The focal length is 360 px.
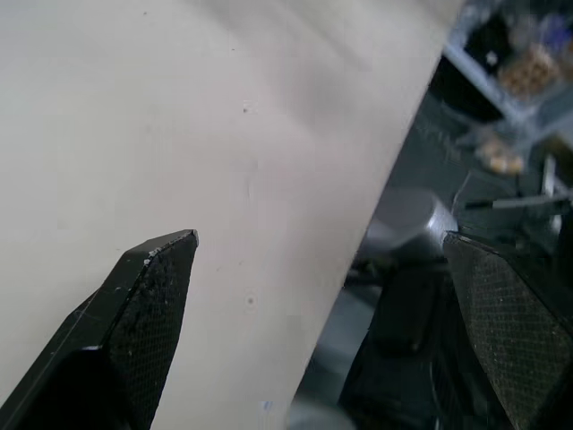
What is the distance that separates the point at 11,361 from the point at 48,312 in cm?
1.4

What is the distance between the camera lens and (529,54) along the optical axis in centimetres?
91.8

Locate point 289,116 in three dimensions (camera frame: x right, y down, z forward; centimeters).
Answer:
(0.1, -4.7, 16.6)

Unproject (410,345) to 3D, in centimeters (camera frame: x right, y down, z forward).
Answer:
(10.2, 10.7, 29.1)

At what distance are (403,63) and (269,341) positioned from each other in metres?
0.20

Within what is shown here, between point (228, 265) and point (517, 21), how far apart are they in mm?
1155

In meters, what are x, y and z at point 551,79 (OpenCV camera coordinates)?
(0.700, -0.365, 0.923)

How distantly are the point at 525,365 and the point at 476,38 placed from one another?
116.6 cm

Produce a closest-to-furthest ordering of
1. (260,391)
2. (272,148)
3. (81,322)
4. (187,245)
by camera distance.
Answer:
(81,322) → (187,245) → (260,391) → (272,148)

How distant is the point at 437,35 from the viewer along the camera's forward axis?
0.859 ft

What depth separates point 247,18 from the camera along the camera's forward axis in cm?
17.7

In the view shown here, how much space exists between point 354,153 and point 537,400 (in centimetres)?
13.2

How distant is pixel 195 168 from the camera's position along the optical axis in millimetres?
135

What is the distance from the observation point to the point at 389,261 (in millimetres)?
392

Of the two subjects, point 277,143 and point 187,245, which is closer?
point 187,245

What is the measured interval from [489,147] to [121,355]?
1.21m

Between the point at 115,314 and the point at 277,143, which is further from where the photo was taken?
the point at 277,143

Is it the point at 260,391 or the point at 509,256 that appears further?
the point at 260,391

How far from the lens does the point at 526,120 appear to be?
983 mm

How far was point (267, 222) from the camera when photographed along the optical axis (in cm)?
14.1

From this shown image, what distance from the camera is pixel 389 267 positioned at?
396mm

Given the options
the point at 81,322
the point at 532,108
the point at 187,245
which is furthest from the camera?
the point at 532,108

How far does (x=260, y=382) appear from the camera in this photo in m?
0.12
